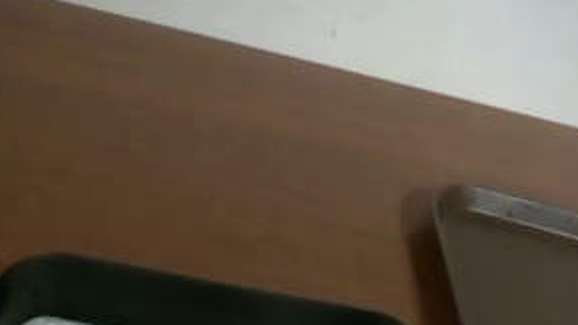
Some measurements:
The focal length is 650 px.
Question: How far would I have to move to get from the spot at pixel <331, 204> to the spot at pixel <519, 230> in a straight line, in metres?
Answer: 0.152m

Question: Depth reading at the spot at pixel <375, 214>, in metres?
Answer: 0.450m

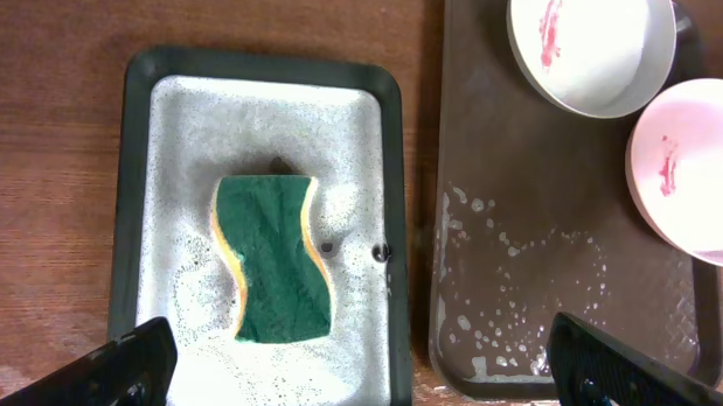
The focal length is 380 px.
Question: How far would I have to move to get from the spot at pixel <228, 355> to the spot at pixel <641, 244> in a straight line, in metres?
Answer: 0.385m

Question: Depth reading at the spot at pixel <334, 212>, in metres?
Answer: 0.294m

